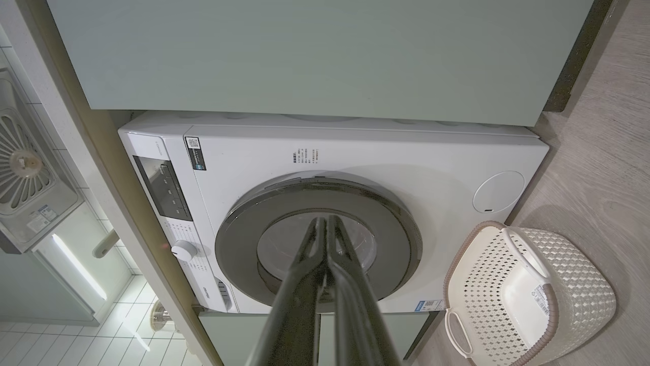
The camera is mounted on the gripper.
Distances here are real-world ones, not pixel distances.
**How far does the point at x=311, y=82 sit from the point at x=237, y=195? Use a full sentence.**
Between the point at x=237, y=195 and the point at x=311, y=82, the distance is 26.8cm.

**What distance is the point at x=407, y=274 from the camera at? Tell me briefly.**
The scene depth at the point at x=407, y=274 is 62.8cm.

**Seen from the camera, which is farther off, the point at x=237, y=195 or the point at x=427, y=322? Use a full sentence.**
Between the point at x=427, y=322 and the point at x=237, y=195, the one that lies farther from the camera is the point at x=427, y=322.

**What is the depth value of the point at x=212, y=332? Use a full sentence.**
Seen from the camera, the point at x=212, y=332 lies at a depth of 85.3cm.

